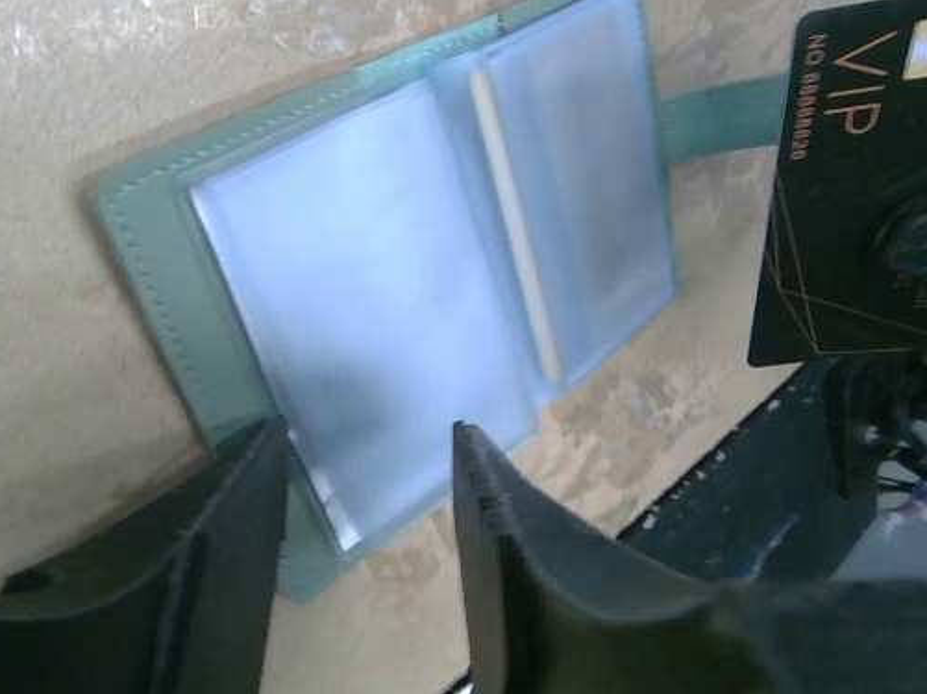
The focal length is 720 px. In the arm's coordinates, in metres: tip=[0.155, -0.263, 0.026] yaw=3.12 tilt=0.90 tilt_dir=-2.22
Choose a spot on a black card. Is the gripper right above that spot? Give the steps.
Black card: pixel (861, 182)
Spot straight below the gripper: (340, 423)
Error right in the picture: about 0.085 m
Error up in the picture: about 0.052 m
Picture right, in the arm's axes = (cos(yaw), sin(yaw)) = (cos(3.12), sin(3.12)) = (-1.000, 0.022)
Picture up, in the arm's axes = (-sin(yaw), cos(yaw)) = (-0.022, -1.000)
Move = error right * picture right + error up * picture up = 0.085 * (-1.000, 0.022) + 0.052 * (-0.022, -1.000) = (-0.086, -0.050) m
New position = tip + move = (0.155, -0.263) + (-0.086, -0.050) = (0.069, -0.313) m
Length of the move = sqrt((-0.086)^2 + (-0.050)^2) = 0.099 m
Lined up (within 0.02 m)? 0.099 >= 0.02, so no
